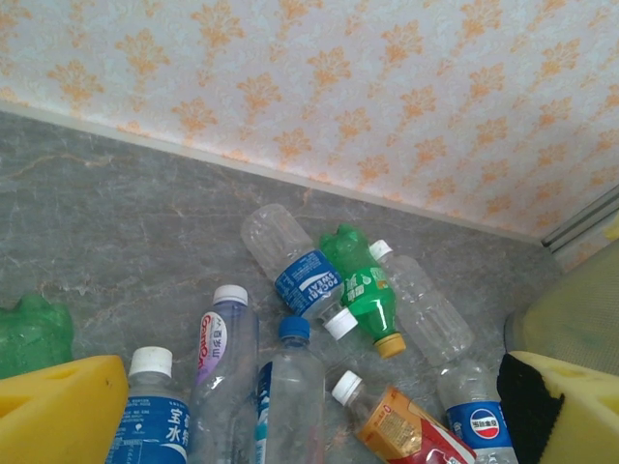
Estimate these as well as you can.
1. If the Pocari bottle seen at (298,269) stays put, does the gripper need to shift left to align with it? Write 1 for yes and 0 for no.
1
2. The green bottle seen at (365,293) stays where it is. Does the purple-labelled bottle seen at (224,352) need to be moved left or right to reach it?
right
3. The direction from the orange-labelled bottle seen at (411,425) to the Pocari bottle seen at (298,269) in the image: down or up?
up
